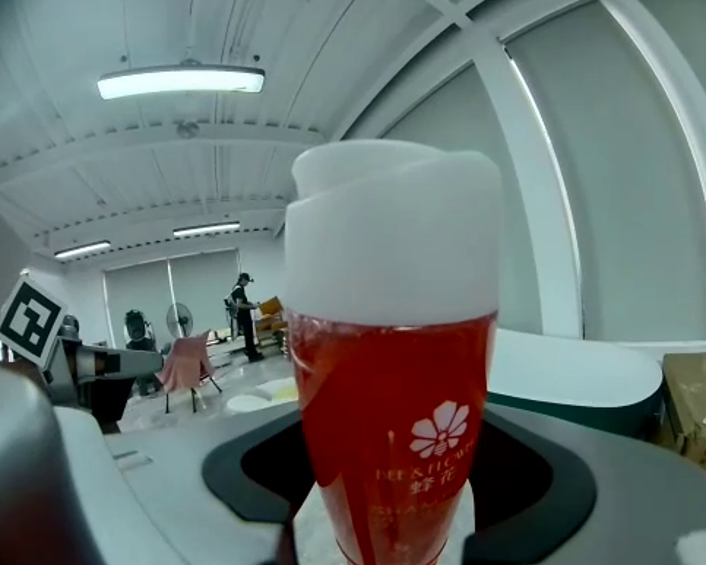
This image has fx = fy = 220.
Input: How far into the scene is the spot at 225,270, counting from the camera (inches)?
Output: 184.1 in or so.
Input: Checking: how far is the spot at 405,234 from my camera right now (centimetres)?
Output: 4.5 cm from the camera.
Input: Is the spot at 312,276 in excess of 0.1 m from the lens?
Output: No
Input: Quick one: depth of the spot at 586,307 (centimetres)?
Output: The depth is 77.7 cm.
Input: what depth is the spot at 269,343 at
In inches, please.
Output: It's 186.0 in away.
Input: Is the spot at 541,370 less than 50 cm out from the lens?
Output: No
